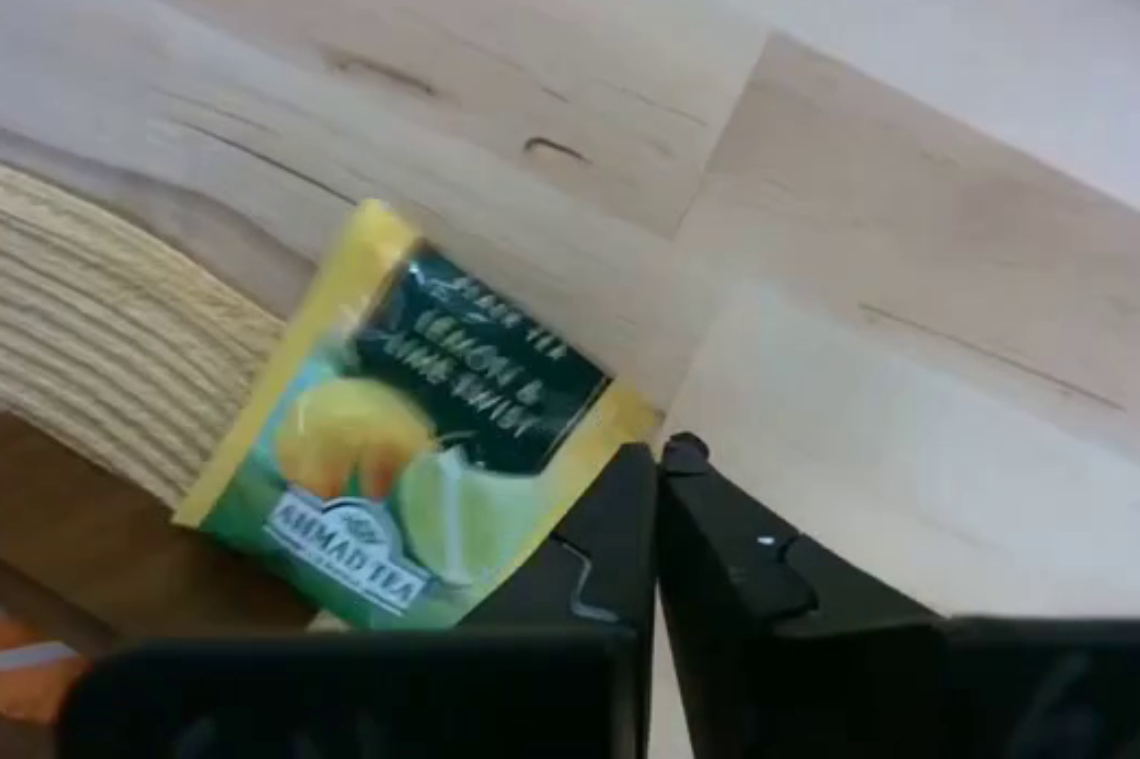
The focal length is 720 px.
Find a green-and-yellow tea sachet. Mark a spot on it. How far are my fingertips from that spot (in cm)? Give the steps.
Where the fingertips would meet: pixel (666, 483), depth ~ 10.9 cm
Green-and-yellow tea sachet: pixel (434, 423), depth ~ 14.0 cm
Ahead = object depth - fingertip depth = 14.0 - 10.9 = 3.1 cm
Right of the fingertips ~ -4.3 cm
Down from the fingertips ~ -0.6 cm
Total distance = sqrt(ahead**2 + right**2 + down**2) = sqrt(3.1**2 + (-4.3)**2 + (-0.6)**2) = 5.3 cm
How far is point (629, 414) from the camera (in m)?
0.14
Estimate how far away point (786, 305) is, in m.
0.14
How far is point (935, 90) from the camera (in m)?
0.14
